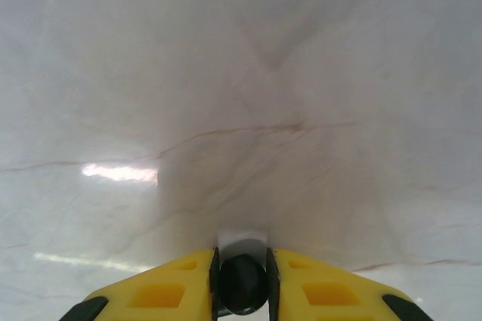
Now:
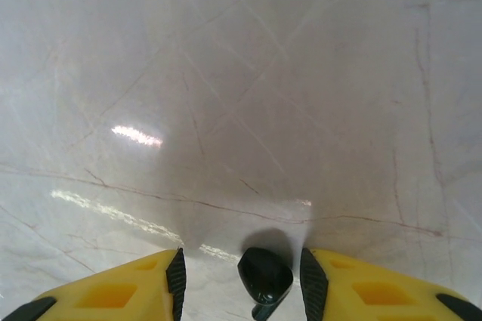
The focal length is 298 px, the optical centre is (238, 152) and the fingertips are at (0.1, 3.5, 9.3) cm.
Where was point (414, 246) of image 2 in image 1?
[280, 151]
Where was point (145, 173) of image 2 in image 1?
out of view
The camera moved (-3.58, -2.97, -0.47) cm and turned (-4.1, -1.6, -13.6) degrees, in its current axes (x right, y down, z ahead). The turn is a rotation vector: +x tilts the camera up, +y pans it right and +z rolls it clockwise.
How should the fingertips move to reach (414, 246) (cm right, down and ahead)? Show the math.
In image 1: (280, 151)
Lens distortion: small
With the camera's turn undone = (280, 151) rotated by (4.1, 1.6, 13.6) degrees = (290, 141)
Disparity in x = 290 - 414 = -124 px
Pixels from centre = 290 - 238 = 52 px
Depth = (focal length * move right - pixels from centre * move ahead) / disparity = (298 * (-3.58) - 52 * (-0.47)) / (-124) = (-1066.84 - (-24.44)) / (-124) = -1042.4 / (-124) = 8.4 cm
Right of the camera = (x - centre x) * depth / focal length = (414 - 238) * 8.4 / 298 = 5.0 cm
Down from the camera = (y - centre y) * depth / focal length = (246 - 152) * 8.4 / 298 = 2.6 cm
Offset = (right, down, depth) - fingertips = (5.0, 2.6, 8.4) - (0.1, 3.5, 9.3) = (4.9, -0.9, -0.9) cm
Would closing now pinch that exact spot? maybe
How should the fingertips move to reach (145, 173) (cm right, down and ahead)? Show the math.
In image 1: out of view, so can't triangulate
Depth by eye ~ 8.6 cm
Right of the camera = (x - centre x) * depth / focal length = (145 - 238) * 8.6 / 298 = -2.7 cm
Down from the camera = (y - centre y) * depth / focal length = (173 - 152) * 8.6 / 298 = 0.6 cm
Offset = (right, down, depth) - fingertips = (-2.7, 0.6, 8.6) - (0.1, 3.5, 9.3) = (-2.8, -2.9, -0.7) cm
Would closing now pinch that exact spot? no
